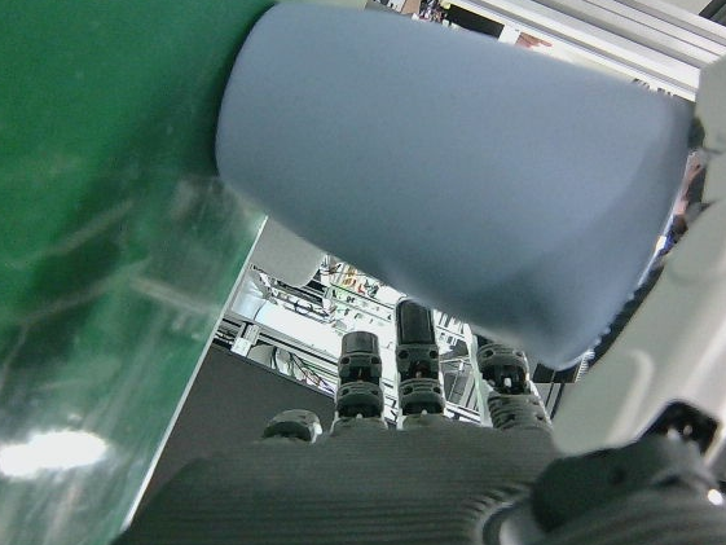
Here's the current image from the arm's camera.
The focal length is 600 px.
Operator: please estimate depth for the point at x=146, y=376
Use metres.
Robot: 0.180 m
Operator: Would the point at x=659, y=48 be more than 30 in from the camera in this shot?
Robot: no
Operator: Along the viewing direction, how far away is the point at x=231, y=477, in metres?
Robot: 0.086 m
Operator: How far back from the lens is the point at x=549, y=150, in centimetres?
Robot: 10.7 cm
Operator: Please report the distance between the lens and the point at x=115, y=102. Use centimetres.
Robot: 9.7 cm
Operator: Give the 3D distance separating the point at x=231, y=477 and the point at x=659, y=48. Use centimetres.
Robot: 55.4 cm
